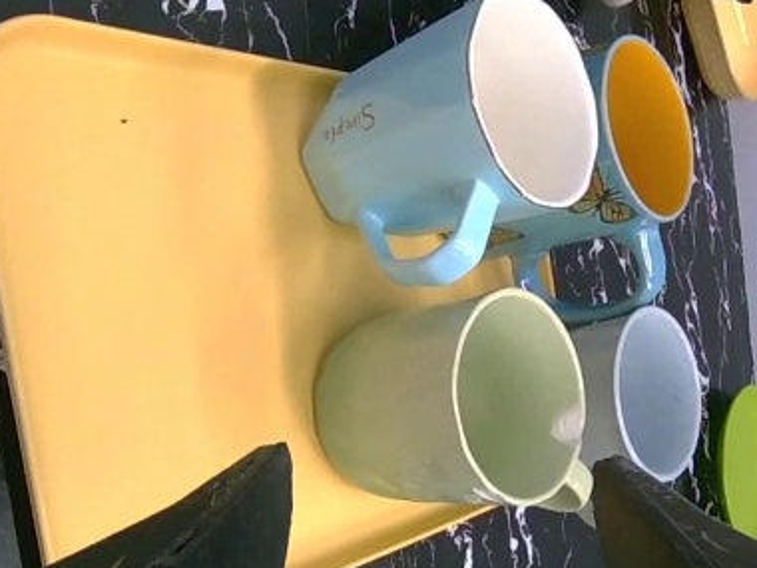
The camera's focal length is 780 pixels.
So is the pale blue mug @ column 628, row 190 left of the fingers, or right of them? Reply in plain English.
In this image, the pale blue mug @ column 628, row 190 sits on the gripper's right.
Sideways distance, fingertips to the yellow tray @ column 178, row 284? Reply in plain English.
Centering the tool tip on the yellow tray @ column 178, row 284 calls for a sideways translation of 4.2 inches to the left.
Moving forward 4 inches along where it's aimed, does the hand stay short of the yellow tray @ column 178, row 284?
yes
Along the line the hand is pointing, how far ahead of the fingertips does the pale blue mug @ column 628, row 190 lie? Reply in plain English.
Only counting the approach direction, the pale blue mug @ column 628, row 190 is forward of the fingertip plane by 7.8 inches.
